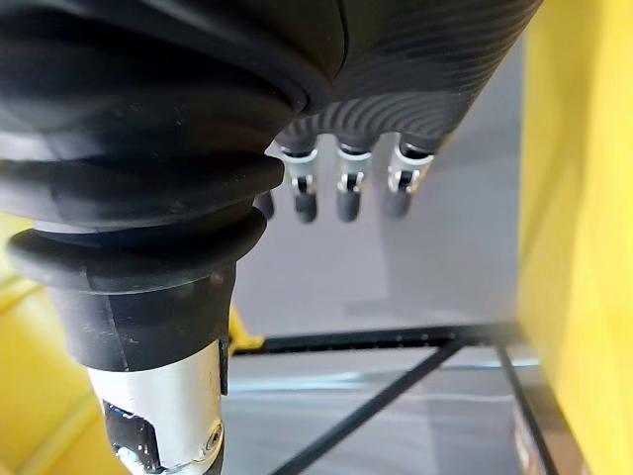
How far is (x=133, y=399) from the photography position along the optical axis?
8.3cm

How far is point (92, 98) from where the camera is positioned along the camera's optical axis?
0.041 metres

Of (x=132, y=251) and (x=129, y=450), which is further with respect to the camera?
(x=129, y=450)

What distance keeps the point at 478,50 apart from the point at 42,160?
8.9cm

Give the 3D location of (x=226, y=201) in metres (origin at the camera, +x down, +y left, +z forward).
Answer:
(-0.010, 0.017, 0.062)

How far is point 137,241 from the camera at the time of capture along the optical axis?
2.37 inches

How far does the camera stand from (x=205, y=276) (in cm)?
6.9

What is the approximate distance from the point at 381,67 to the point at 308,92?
0.075ft

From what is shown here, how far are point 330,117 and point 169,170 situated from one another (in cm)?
5.6

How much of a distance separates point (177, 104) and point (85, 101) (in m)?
0.012

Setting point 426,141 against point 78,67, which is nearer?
point 78,67

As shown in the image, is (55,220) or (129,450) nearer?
(55,220)

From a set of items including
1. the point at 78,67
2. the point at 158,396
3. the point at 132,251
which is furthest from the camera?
the point at 158,396

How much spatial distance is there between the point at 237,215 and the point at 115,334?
0.136 feet

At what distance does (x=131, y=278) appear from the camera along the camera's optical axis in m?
0.059

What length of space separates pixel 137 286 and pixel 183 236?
0.044 feet

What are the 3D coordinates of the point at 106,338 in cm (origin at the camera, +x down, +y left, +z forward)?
(2.2, 4.9, 7.2)

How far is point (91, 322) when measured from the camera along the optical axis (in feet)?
0.230

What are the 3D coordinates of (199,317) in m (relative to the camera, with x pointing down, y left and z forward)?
(0.018, 0.029, 0.080)

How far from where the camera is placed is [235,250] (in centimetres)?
7.2

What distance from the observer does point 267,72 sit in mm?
52

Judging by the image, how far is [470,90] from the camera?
0.270 ft

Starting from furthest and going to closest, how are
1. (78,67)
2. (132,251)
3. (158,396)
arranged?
(158,396), (132,251), (78,67)
